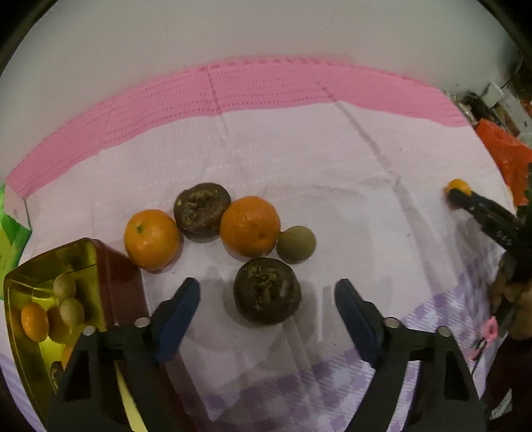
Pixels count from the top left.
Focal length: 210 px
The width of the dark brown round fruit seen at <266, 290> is 3.9 cm.
